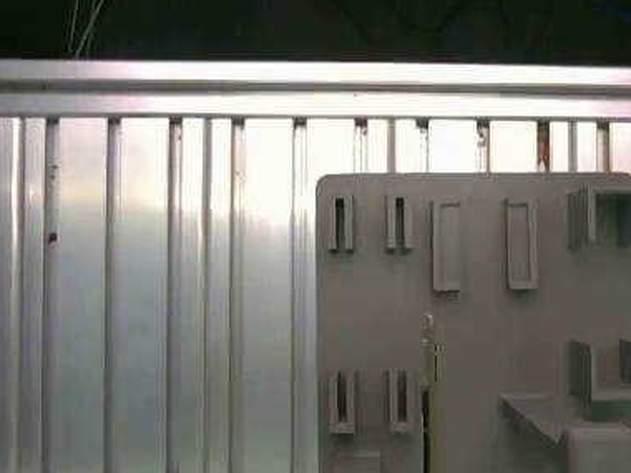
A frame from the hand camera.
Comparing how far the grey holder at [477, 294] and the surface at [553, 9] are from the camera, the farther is the surface at [553, 9].
